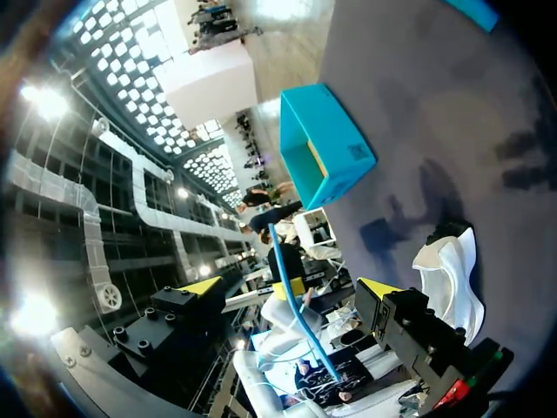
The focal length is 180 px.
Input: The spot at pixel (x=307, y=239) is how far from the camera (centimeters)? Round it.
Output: Around 230 centimeters.
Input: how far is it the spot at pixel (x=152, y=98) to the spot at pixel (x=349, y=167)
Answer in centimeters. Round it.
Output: Roughly 668 centimeters in a straight line.
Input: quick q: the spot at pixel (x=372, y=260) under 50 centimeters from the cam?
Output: No.
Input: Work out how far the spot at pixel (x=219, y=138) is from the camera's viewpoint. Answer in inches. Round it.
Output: Around 262 inches.
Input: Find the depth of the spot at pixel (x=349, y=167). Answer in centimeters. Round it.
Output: About 40 centimeters from the camera.
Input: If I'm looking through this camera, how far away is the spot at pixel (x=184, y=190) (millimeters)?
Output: 6493 millimeters or so.
